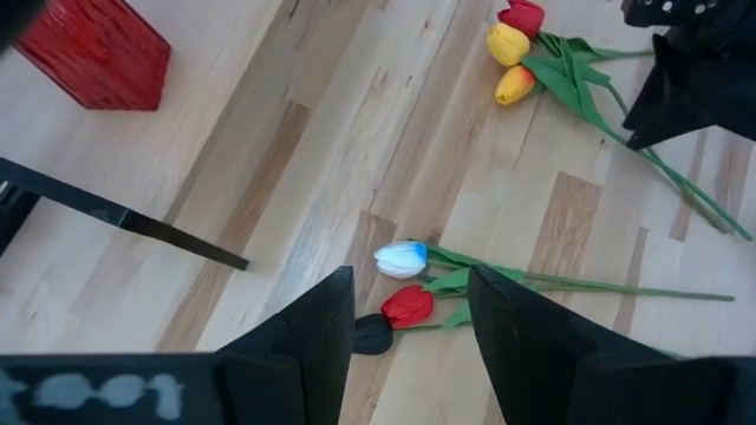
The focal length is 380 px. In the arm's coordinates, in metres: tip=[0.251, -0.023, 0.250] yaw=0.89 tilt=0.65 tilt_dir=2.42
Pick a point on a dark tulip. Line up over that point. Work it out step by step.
Dark tulip: pixel (373, 332)
Going straight down, the gripper lands at: (385, 319)
Error right in the image: about -0.010 m
Error up in the image: about -0.011 m
Image right, in the arm's axes = (cos(yaw), sin(yaw)) = (cos(0.89), sin(0.89)) = (0.629, 0.777)
Image up, in the arm's axes = (-sin(yaw), cos(yaw)) = (-0.777, 0.629)
Move = error right * image right + error up * image up = -0.010 * (0.629, 0.777) + (-0.011) * (-0.777, 0.629) = (0.002, -0.015) m
Target = tip + move = (0.251, -0.023) + (0.002, -0.015) = (0.253, -0.038) m
Length of the move = sqrt(0.002^2 + (-0.015)^2) = 0.015 m
Lined up already (within 0.02 m)? 0.015 < 0.02, so yes
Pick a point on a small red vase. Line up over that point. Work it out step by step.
Small red vase: pixel (90, 41)
Going straight down, the gripper lands at: (385, 319)
Error right in the image: about -0.168 m
Error up in the image: about 0.141 m
Image right, in the arm's axes = (cos(yaw), sin(yaw)) = (cos(0.89), sin(0.89)) = (0.629, 0.777)
Image up, in the arm's axes = (-sin(yaw), cos(yaw)) = (-0.777, 0.629)
Move = error right * image right + error up * image up = -0.168 * (0.629, 0.777) + 0.141 * (-0.777, 0.629) = (-0.215, -0.042) m
Target = tip + move = (0.251, -0.023) + (-0.215, -0.042) = (0.036, -0.065) m
Length of the move = sqrt((-0.215)^2 + (-0.042)^2) = 0.219 m
Lined up already (within 0.02 m)? 0.219 >= 0.02, so no
